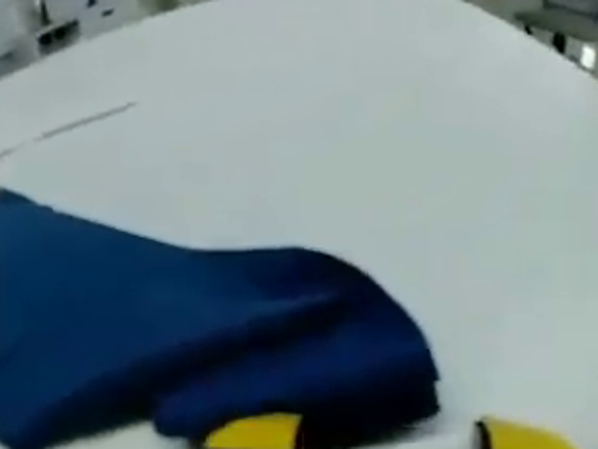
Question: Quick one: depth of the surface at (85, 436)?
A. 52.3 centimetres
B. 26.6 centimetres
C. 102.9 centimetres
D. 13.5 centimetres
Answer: D

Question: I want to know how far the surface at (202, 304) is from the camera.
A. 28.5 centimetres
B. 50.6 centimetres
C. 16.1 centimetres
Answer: C

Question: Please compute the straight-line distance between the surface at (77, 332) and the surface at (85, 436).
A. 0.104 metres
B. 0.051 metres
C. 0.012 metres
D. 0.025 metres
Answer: B

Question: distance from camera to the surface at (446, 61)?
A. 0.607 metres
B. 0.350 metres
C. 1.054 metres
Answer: B

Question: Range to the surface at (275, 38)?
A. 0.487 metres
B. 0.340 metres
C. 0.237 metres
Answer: A

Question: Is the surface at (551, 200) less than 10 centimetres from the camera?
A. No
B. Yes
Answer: A

